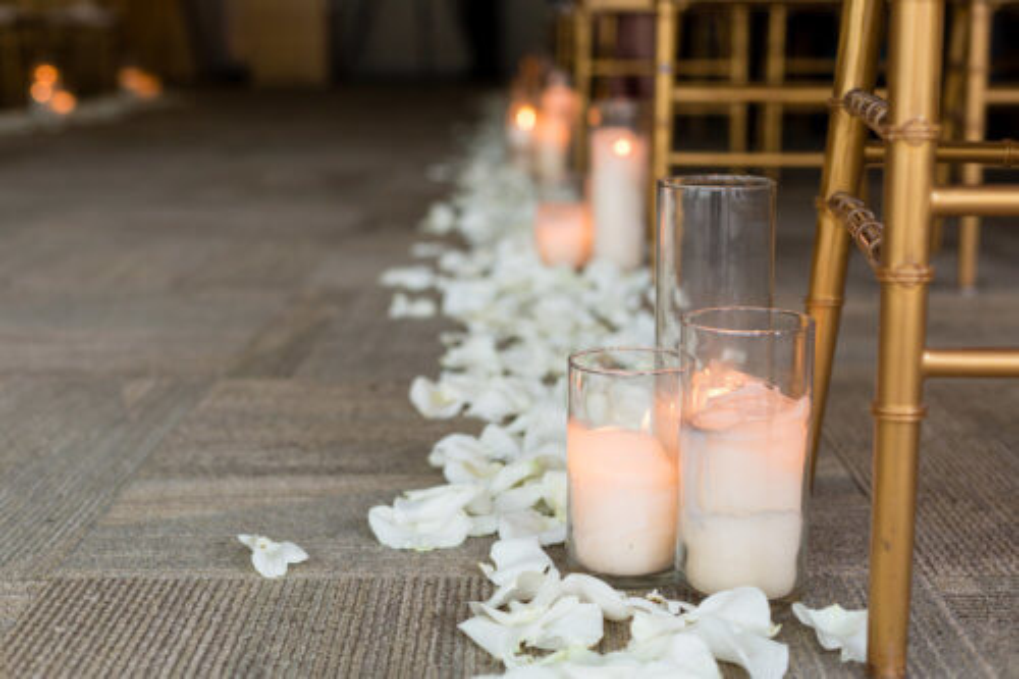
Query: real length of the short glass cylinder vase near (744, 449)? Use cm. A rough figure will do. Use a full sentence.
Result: End to end, the short glass cylinder vase near (744, 449) spans about 19 centimeters.
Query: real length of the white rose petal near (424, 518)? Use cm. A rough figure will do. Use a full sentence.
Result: End to end, the white rose petal near (424, 518) spans about 9 centimeters.
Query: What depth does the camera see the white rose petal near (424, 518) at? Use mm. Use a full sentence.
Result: Measured from the camera, the white rose petal near (424, 518) is 1440 millimeters away.
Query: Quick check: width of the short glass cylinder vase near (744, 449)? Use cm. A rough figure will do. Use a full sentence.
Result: To grasp the short glass cylinder vase near (744, 449), the gripper must open about 8 centimeters.
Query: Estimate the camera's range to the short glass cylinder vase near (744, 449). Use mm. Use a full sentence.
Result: The short glass cylinder vase near (744, 449) is at a depth of 1256 millimeters.
